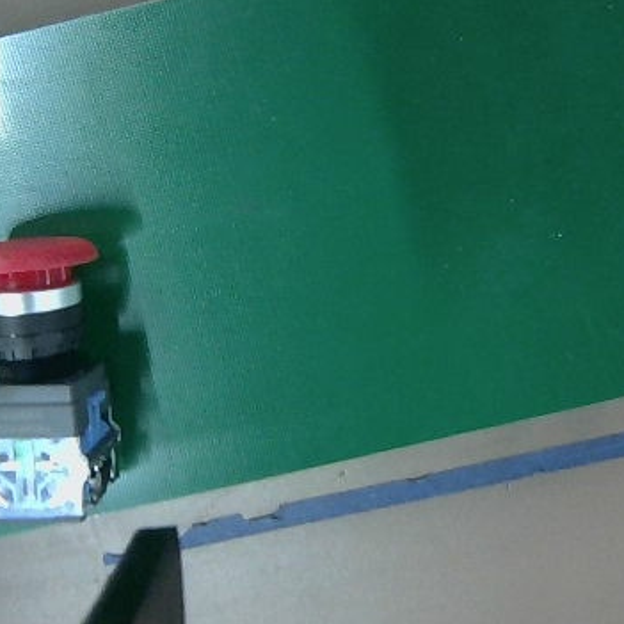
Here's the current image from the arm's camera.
> How far is the red button laterally from where the fingertips are?
Left by 4.4 in
> how far forward must the claw go to be level with the red button
3.1 in
